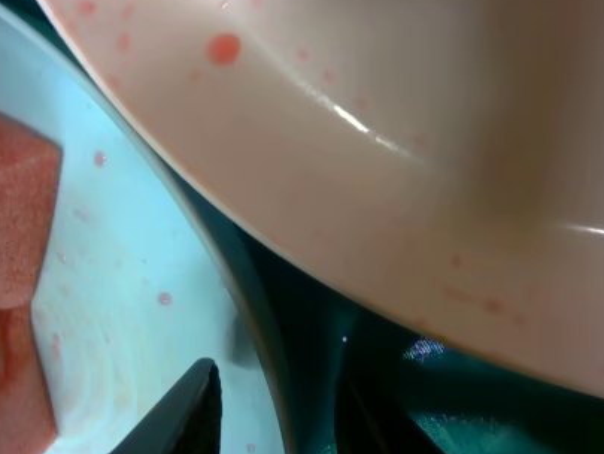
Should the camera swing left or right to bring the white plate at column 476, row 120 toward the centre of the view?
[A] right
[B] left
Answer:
A
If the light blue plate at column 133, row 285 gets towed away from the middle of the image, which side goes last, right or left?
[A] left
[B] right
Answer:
B
